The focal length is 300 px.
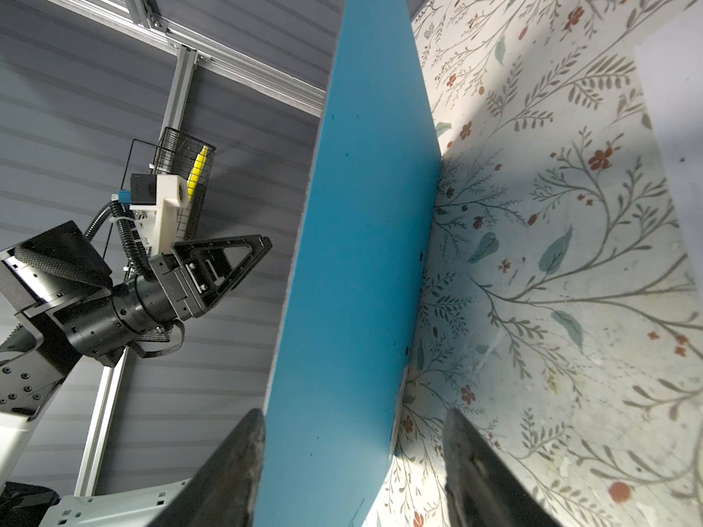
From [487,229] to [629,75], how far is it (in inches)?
4.74

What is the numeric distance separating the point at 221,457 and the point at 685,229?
0.211m

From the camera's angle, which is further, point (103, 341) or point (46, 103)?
point (46, 103)

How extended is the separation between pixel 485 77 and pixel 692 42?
0.526 feet

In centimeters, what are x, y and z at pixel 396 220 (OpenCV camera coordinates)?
(3.1, -2.9, 20.8)

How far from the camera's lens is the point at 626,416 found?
14.9 cm

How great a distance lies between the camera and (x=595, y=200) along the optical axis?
17.8 centimetres

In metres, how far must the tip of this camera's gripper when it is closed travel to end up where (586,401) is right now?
0.150

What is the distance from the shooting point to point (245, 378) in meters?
0.753

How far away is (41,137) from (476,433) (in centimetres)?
86.8

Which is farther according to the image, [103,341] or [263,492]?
[103,341]

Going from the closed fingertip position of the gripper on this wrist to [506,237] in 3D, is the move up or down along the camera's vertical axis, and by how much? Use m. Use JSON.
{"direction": "up", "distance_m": 0.068}

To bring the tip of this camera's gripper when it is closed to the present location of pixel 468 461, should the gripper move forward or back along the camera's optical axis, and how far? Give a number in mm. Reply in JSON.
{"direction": "back", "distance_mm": 23}

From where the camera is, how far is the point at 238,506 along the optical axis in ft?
0.261

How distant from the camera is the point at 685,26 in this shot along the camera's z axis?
0.153 metres

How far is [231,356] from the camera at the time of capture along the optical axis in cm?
73.9

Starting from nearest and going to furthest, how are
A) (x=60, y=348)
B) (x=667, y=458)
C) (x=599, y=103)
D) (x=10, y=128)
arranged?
(x=667, y=458) → (x=599, y=103) → (x=60, y=348) → (x=10, y=128)

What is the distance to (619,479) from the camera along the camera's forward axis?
0.147 m

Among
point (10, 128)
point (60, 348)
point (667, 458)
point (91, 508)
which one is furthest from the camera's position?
point (10, 128)

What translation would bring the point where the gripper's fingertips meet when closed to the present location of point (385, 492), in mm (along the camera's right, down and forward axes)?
(36, 176, 219)

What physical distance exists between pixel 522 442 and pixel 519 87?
25.7 centimetres

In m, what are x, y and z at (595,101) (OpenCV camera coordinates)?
(0.159, -0.099, 0.188)

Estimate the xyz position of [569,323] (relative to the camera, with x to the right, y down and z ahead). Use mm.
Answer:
(133, 34, 179)

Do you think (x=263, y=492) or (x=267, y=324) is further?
(x=267, y=324)

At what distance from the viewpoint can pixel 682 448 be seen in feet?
0.427

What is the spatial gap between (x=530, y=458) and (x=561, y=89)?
0.238 meters

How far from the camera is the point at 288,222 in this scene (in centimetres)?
77.9
